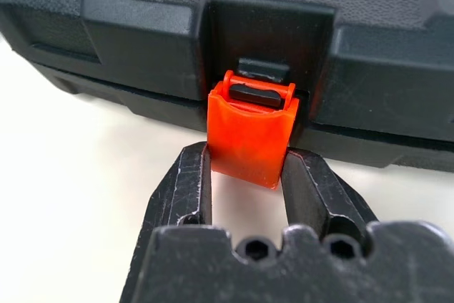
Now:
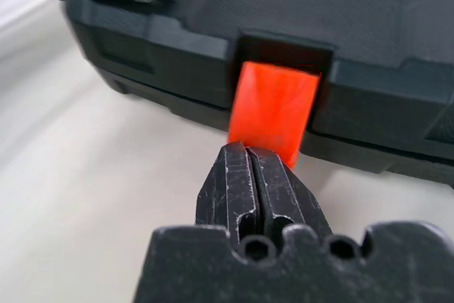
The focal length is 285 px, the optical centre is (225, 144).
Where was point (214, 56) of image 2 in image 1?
[174, 31]
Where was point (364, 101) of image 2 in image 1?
[378, 78]
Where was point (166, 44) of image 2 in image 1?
[110, 21]
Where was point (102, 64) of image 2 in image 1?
[35, 56]
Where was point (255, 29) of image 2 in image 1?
out of view
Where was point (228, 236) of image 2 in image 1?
on the gripper
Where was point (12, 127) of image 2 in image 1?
out of view
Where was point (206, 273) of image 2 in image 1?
on the gripper
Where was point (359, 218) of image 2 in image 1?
hidden
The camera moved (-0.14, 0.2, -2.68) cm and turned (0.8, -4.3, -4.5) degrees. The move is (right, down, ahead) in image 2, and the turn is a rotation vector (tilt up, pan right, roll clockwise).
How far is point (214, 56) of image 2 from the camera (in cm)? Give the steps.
In image 1: (174, 31)
Lens distortion: small
With the camera's turn undone = (174, 31) rotated by (-0.8, 4.3, 4.5) degrees = (205, 34)
Shift in y = 34 - 56 = -22 px
Pixels from centre = 34 - 144 = -110 px
Depth = (focal length * move down - pixels from centre * move ahead) / shift = (285 * 0.2 - (-110) * (-2.68)) / (-22) = (57 - 294.8) / (-22) = -237.8 / (-22) = 10.8 cm
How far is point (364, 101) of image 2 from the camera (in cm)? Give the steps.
In image 1: (378, 78)
Lens distortion: small
With the camera's turn undone = (378, 78) rotated by (-0.8, 4.3, 4.5) degrees = (411, 93)
Shift in x = 411 - 364 = 47 px
Pixels from centre = 411 - 225 = 186 px
Depth = (focal length * move right - pixels from centre * move ahead) / shift = (285 * (-0.14) - 186 * (-2.68)) / 47 = (-39.9 - (-498.48)) / 47 = 458.58 / 47 = 9.8 cm
